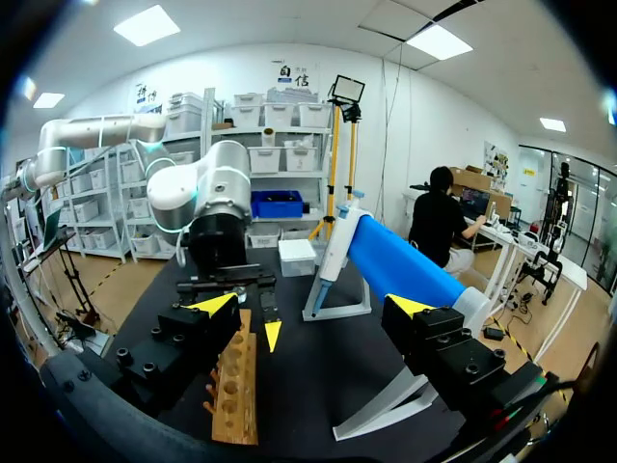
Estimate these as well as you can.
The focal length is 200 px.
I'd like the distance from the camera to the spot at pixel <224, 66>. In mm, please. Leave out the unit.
1718
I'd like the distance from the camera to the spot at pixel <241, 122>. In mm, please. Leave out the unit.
1659
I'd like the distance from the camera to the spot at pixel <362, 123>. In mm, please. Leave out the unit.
2254
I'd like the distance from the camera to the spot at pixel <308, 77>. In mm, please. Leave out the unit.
1962
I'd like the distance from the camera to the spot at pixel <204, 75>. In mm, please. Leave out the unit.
1709
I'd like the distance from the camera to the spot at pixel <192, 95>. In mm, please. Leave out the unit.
1420
